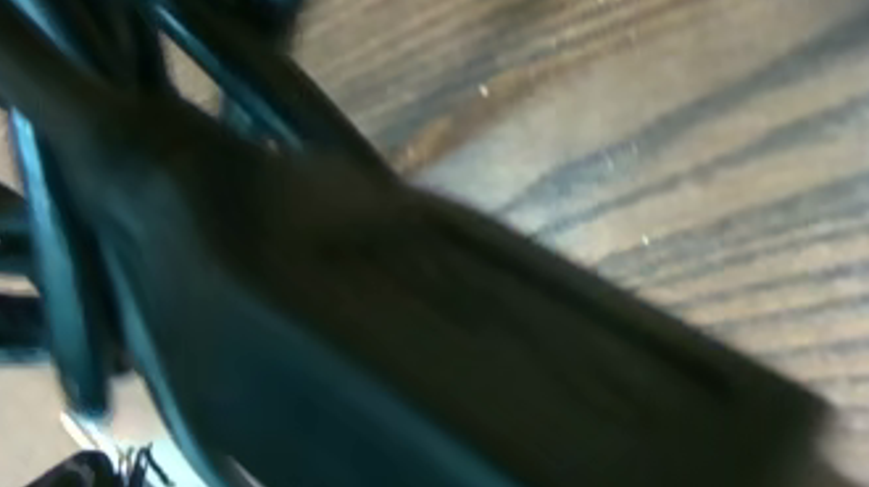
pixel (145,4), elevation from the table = 49 mm.
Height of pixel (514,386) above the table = 72 mm.
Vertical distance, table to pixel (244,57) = 45 mm.
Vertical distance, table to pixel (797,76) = 0 mm.
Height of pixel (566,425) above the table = 73 mm.
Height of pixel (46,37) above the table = 60 mm.
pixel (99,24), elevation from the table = 54 mm.
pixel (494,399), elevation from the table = 74 mm.
